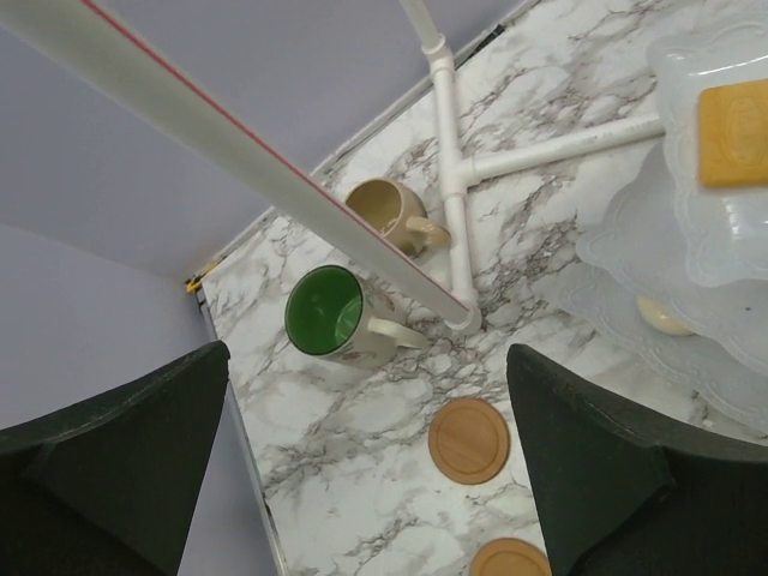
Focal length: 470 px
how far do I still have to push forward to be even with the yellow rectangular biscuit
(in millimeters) about 142 mm
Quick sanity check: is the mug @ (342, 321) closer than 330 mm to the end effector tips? no
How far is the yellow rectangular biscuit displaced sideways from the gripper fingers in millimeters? right by 182 mm
